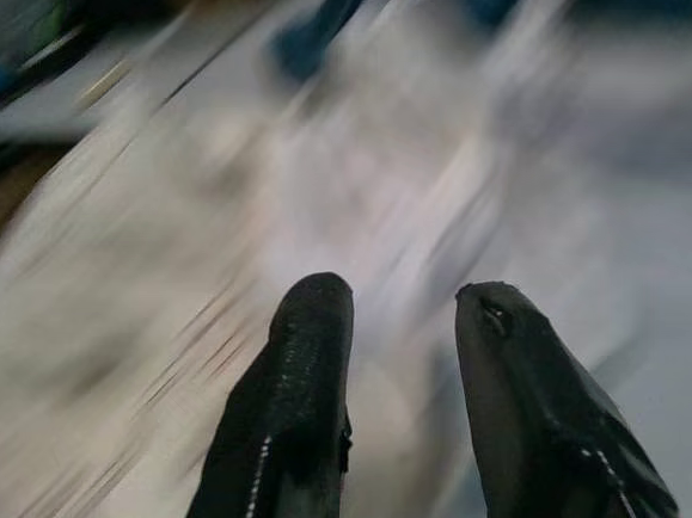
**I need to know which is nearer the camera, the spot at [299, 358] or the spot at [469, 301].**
The spot at [299, 358]

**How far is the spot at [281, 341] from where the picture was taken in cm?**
7.1 cm

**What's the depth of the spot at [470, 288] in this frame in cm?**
9.3 cm

